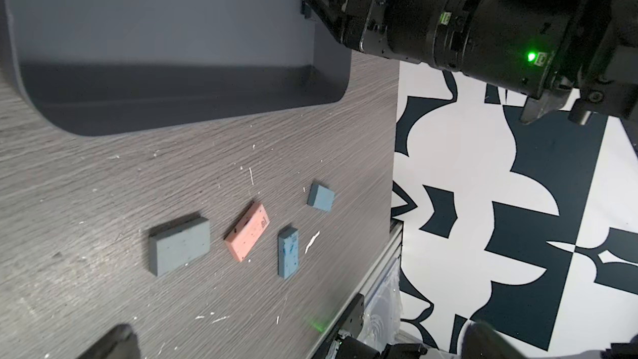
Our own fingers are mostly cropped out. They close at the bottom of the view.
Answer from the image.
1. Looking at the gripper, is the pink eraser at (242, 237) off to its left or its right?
left
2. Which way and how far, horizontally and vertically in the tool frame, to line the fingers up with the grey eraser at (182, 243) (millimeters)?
left by 78 and down by 72
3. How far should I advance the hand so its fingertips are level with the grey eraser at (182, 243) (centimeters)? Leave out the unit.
12.3
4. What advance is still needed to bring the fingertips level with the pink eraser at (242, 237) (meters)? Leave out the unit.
0.168
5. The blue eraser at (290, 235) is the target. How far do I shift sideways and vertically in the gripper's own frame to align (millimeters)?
left by 3 and down by 146
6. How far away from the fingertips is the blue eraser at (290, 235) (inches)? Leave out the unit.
10.4
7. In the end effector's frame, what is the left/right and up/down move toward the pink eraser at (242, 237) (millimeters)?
left by 44 and down by 105
